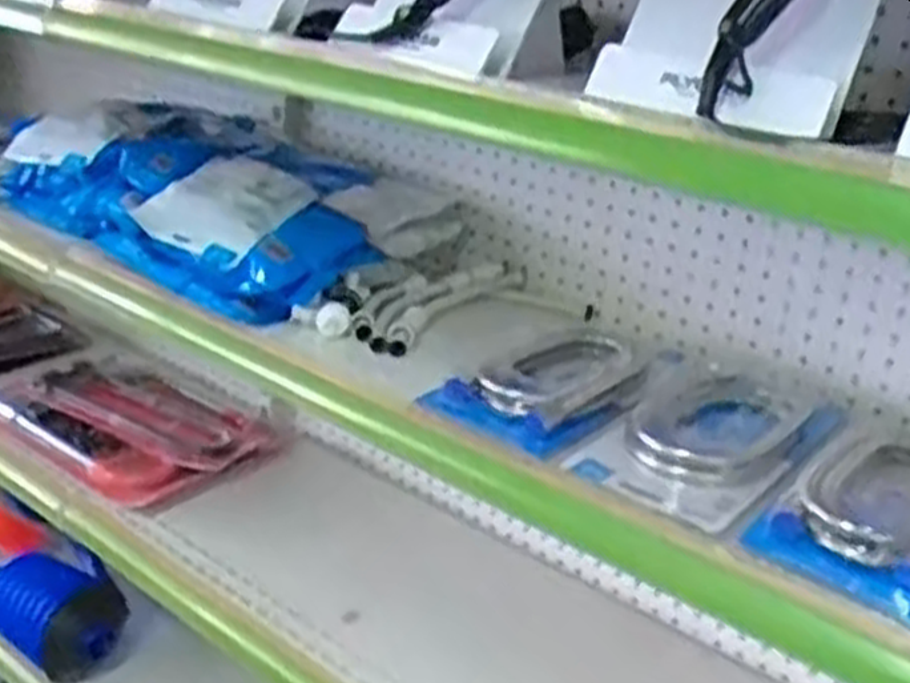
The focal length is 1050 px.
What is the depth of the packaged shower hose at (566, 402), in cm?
98.7
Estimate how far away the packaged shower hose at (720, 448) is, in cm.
90.2
